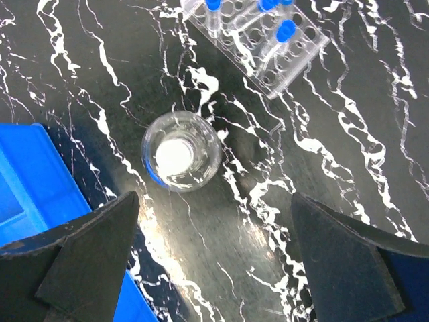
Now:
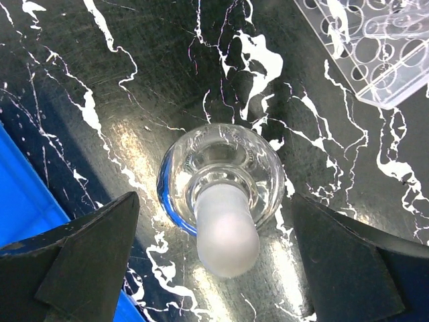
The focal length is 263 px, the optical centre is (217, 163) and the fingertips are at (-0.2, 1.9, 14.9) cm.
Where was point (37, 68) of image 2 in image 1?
[73, 99]
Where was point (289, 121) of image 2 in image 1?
[228, 117]
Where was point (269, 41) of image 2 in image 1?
[208, 70]
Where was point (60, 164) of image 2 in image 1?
[82, 160]
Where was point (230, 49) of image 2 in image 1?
[185, 77]
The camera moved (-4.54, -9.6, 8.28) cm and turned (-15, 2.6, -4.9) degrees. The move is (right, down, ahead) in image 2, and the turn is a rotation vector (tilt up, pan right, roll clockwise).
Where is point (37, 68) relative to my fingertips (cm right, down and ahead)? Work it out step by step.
In image 1: (73, 99)
Lens distortion: small
With the camera's turn undone = (73, 99) rotated by (15, -2.6, 4.9) degrees = (49, 1)
Parallax in y = 1 - 68 = -67 px
Pixels from centre = 1 - 163 = -162 px
Depth = (focal length * move down - pixels from centre * move ahead) / parallax = (263 * (-9.6) - (-162) * 8.28) / (-67) = (-2524.8 - (-1341.36)) / (-67) = -1183.44 / (-67) = 17.7 cm
Right of the camera ~ -12.3 cm
Down from the camera ~ -6.4 cm
Offset = (right, down, depth) - fingertips = (-12.3, -6.4, 17.7) - (-0.2, 1.9, 14.9) = (-12.1, -8.3, 2.8) cm
Between the fingers? no
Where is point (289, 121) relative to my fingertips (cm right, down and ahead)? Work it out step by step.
In image 1: (228, 117)
Lens distortion: small
With the camera's turn undone = (228, 117) rotated by (15, -2.6, 4.9) degrees = (224, 42)
Parallax in y = 42 - 121 = -79 px
Pixels from centre = 42 - 163 = -121 px
Depth = (focal length * move down - pixels from centre * move ahead) / parallax = (263 * (-9.6) - (-121) * 8.28) / (-79) = (-2524.8 - (-1001.88)) / (-79) = -1522.92 / (-79) = 19.3 cm
Right of the camera = (x - centre x) * depth / focal length = (289 - 217) * 19.3 / 263 = 5.3 cm
Down from the camera = (y - centre y) * depth / focal length = (121 - 163) * 19.3 / 263 = -3.1 cm
Offset = (right, down, depth) - fingertips = (5.3, -3.1, 19.3) - (-0.2, 1.9, 14.9) = (5.5, -5.0, 4.4) cm
Between the fingers? no
